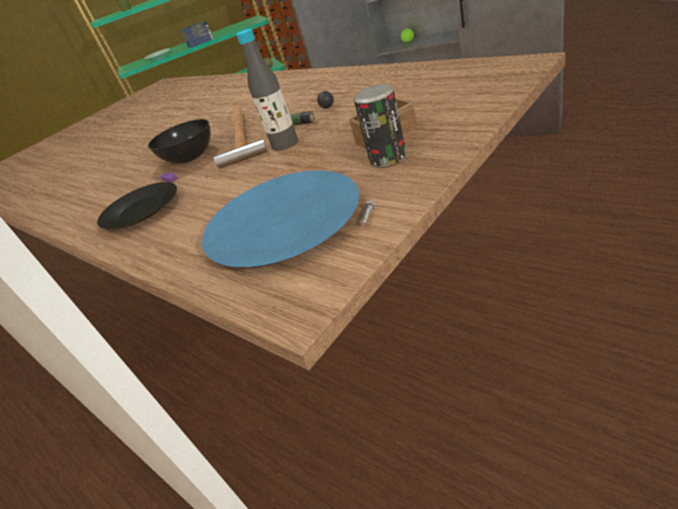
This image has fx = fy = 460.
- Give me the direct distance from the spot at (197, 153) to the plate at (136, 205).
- Straight line: 192mm.
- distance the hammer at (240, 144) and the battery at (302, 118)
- Roughly 156mm in a straight line.
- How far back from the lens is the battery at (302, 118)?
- The camera is 1043mm from the battery at (302, 118).
